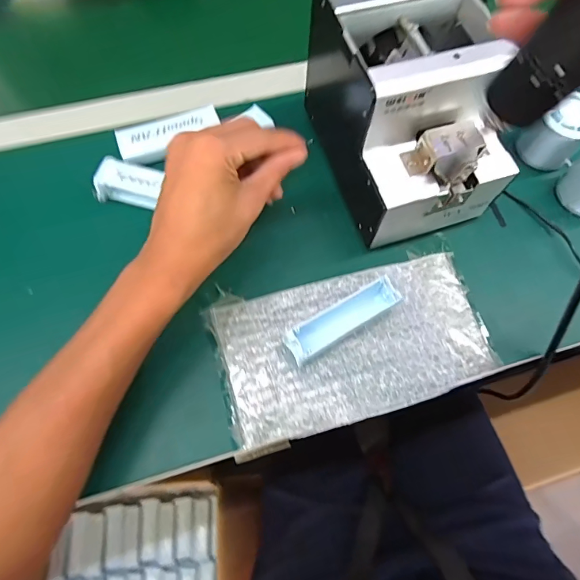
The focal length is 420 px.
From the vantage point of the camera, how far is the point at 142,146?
1.339ft

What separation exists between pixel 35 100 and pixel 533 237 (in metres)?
1.959

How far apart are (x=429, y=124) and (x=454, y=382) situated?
21.5 centimetres

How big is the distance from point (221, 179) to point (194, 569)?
2.667ft

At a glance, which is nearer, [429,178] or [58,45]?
[429,178]

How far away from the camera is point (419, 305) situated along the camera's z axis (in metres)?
0.375

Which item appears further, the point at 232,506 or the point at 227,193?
the point at 232,506

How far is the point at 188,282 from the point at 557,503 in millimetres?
1049

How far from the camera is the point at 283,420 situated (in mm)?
340

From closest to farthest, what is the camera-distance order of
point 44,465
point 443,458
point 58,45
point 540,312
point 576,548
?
point 44,465
point 540,312
point 443,458
point 576,548
point 58,45

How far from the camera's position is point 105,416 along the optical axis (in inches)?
11.88

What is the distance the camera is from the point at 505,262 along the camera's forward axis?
0.403 meters

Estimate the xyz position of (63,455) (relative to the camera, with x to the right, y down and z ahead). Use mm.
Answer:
(-143, 104, 276)

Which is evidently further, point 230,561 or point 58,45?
point 58,45

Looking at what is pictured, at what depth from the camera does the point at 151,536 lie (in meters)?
0.835

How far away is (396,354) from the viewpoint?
359 millimetres

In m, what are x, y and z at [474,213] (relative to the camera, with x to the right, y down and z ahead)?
(0.174, -0.073, 0.385)

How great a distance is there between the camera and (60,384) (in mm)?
272

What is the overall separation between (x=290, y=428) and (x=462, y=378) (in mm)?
150

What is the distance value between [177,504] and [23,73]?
1.656m

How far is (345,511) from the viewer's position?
0.492m

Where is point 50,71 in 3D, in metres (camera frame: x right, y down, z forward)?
(-0.872, -0.803, 1.509)

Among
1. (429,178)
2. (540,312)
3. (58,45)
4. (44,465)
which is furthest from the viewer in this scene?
(58,45)
